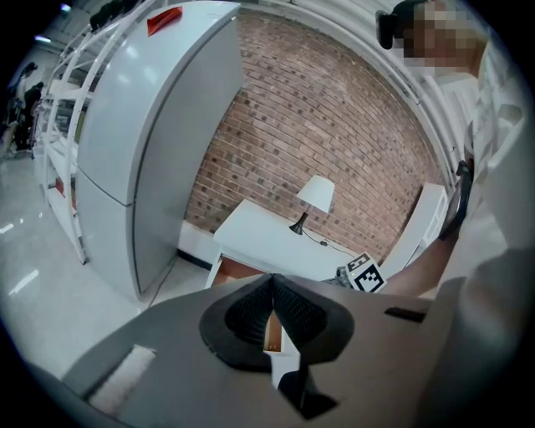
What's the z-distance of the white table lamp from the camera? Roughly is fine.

26 inches

